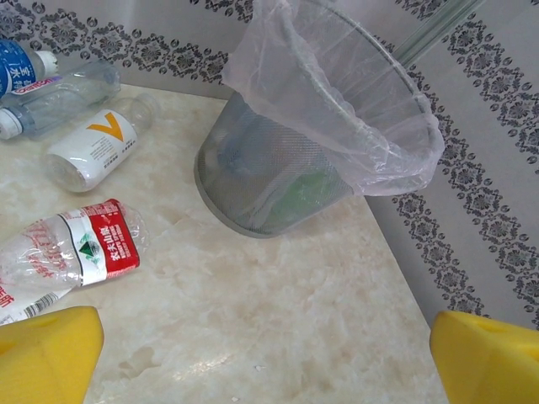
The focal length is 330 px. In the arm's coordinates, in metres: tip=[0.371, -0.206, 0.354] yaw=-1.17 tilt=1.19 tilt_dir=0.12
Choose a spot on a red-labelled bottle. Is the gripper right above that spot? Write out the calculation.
Red-labelled bottle: pixel (85, 247)
Spot straight below the gripper: below the picture
Offset right in the picture: about -0.039 m
Offset up in the picture: about 0.137 m
Picture right, in the arm's axes = (cos(yaw), sin(yaw)) = (cos(-1.17), sin(-1.17)) = (0.390, -0.921)
Picture up, in the arm's axes = (-sin(yaw), cos(yaw)) = (0.921, 0.390)
Move = offset right * picture right + offset up * picture up = -0.039 * (0.390, -0.921) + 0.137 * (0.921, 0.390) = (0.111, 0.089) m
Target = tip + move = (0.371, -0.206) + (0.111, 0.089) = (0.482, -0.117) m
Distance to move = sqrt(0.111^2 + 0.089^2) = 0.142 m
Lined up (within 0.02 m)? 0.142 >= 0.02, so no
